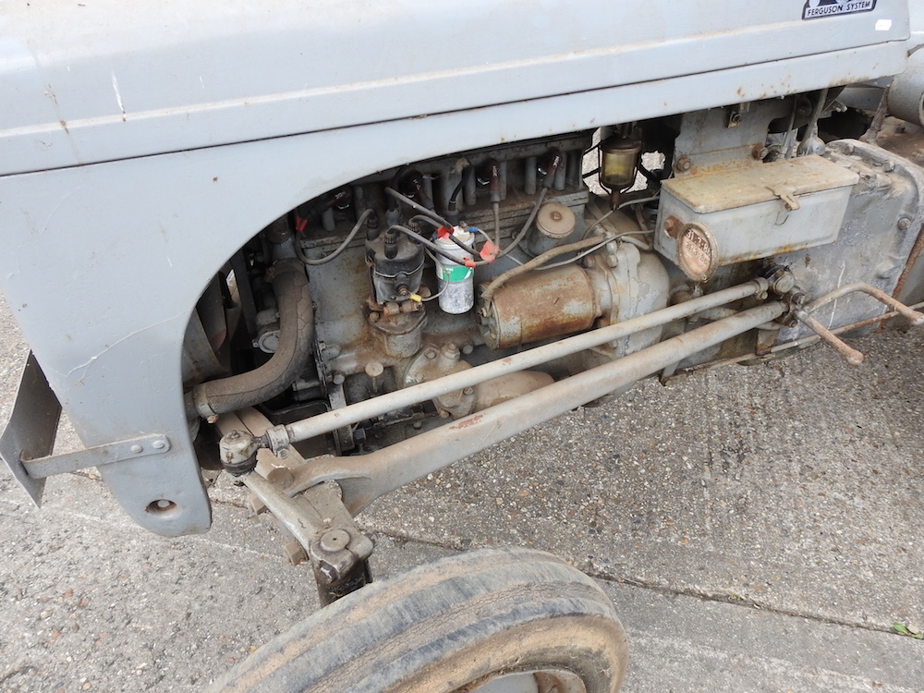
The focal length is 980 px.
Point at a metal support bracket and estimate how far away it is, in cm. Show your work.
Location: (97, 456)
Opposite edges: (27, 469), (169, 442)
Span in pixels = sqrt((169 - 27)^2 + (469 - 442)^2) = 145 px
True span ≈ 18.7 cm
Distance = focal length * true span / span in pixels = 980 * 18.7 / 145 = 126.4 cm
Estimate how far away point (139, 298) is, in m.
1.167
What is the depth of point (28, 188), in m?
1.076
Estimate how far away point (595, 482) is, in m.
1.982
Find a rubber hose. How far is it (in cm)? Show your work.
Location: (279, 360)
Opposite edges: (209, 416), (307, 277)
Span in pixels = sqrt((307 - 209)^2 + (416 - 277)^2) = 170 px
True span ≈ 23.5 cm
Distance = focal length * true span / span in pixels = 980 * 23.5 / 170 = 135.5 cm
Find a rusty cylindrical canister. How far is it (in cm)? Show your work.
Location: (540, 308)
Opposite edges: (481, 326), (593, 290)
Span in pixels = sqrt((593 - 481)^2 + (326 - 290)^2) = 118 px
True span ≈ 18.0 cm
Distance = focal length * true span / span in pixels = 980 * 18.0 / 118 = 149.5 cm
